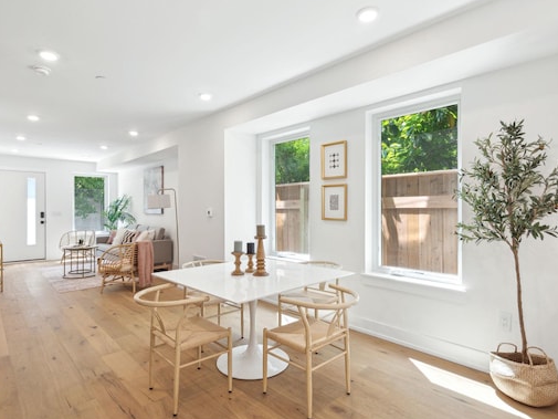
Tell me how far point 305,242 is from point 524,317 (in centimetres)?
236

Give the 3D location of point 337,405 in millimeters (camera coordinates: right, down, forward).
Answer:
(372, 1250, 2235)

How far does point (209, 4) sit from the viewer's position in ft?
7.13

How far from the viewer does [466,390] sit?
243 cm

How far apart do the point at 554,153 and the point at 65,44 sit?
11.9ft

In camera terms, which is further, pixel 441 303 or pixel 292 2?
pixel 441 303

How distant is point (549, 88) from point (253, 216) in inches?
133

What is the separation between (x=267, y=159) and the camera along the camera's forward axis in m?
4.83

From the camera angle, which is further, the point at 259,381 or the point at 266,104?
the point at 266,104

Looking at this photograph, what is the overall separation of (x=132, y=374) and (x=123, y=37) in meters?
2.52

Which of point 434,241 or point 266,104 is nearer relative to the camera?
point 434,241

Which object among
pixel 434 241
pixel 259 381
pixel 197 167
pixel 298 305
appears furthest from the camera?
pixel 197 167

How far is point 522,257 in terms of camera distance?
2535 mm

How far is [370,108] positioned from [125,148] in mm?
5388

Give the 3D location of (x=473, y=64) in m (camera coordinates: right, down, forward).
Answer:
(1.40, -1.05, 2.54)

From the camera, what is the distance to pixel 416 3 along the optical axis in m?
2.19

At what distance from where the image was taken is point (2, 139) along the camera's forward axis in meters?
5.98

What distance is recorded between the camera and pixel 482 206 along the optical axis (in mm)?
2378

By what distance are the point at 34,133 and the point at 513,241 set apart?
6.53 metres

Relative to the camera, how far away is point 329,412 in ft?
7.07

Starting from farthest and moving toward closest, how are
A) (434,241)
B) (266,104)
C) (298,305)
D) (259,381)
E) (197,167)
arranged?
(197,167) > (266,104) > (434,241) > (259,381) > (298,305)

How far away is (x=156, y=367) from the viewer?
2.71 meters

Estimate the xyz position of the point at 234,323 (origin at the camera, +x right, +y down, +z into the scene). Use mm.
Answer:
(-478, 1223, 3729)
